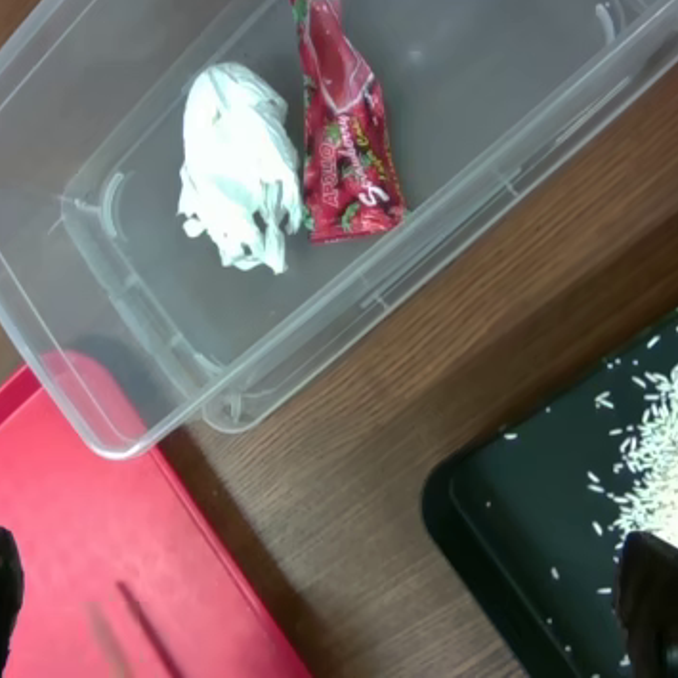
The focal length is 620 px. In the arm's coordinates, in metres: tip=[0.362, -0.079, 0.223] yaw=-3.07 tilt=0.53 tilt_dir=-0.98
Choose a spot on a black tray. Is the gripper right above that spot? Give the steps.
Black tray: at (510, 505)
Spot straight below the gripper: (446, 415)
Offset right in the picture ≈ 0.032 m
Offset up in the picture ≈ -0.043 m
Picture right, in the arm's axes = (cos(yaw), sin(yaw)) = (cos(-3.07), sin(-3.07)) = (-0.997, -0.072)
Picture up, in the arm's axes = (-sin(yaw), cos(yaw)) = (0.072, -0.997)
Move = offset right · picture right + offset up · picture up = 0.032 · (-0.997, -0.072) + (-0.043) · (0.072, -0.997) = (-0.035, 0.041) m
New position = tip + move = (0.362, -0.079) + (-0.035, 0.041) = (0.327, -0.038) m
Length of the move = √((-0.035)² + 0.041²) = 0.054 m
Lined up (within 0.02 m)? 0.054 ≥ 0.02, so no
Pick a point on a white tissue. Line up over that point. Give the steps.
White tissue: at (239, 153)
Spot straight below the gripper: (446, 415)
Offset right in the picture ≈ -0.102 m
Offset up in the picture ≈ 0.133 m
Picture right, in the arm's axes = (cos(yaw), sin(yaw)) = (cos(-3.07), sin(-3.07)) = (-0.997, -0.072)
Picture up, in the arm's axes = (-sin(yaw), cos(yaw)) = (0.072, -0.997)
Move = offset right · picture right + offset up · picture up = -0.102 · (-0.997, -0.072) + 0.133 · (0.072, -0.997) = (0.111, -0.125) m
New position = tip + move = (0.362, -0.079) + (0.111, -0.125) = (0.473, -0.204) m
Length of the move = √(0.111² + (-0.125)²) = 0.167 m
Lined up to begin with (within 0.02 m)? 0.167 ≥ 0.02, so no
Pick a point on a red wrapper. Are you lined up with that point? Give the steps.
Red wrapper: at (354, 197)
Spot straight below the gripper: (446, 415)
Offset right in the picture ≈ -0.044 m
Offset up in the picture ≈ 0.109 m
Picture right, in the arm's axes = (cos(yaw), sin(yaw)) = (cos(-3.07), sin(-3.07)) = (-0.997, -0.072)
Picture up, in the arm's axes = (-sin(yaw), cos(yaw)) = (0.072, -0.997)
Move = offset right · picture right + offset up · picture up = -0.044 · (-0.997, -0.072) + 0.109 · (0.072, -0.997) = (0.052, -0.106) m
New position = tip + move = (0.362, -0.079) + (0.052, -0.106) = (0.414, -0.185) m
Length of the move = √(0.052² + (-0.106)²) = 0.118 m
Lined up (within 0.02 m)? 0.118 ≥ 0.02, so no
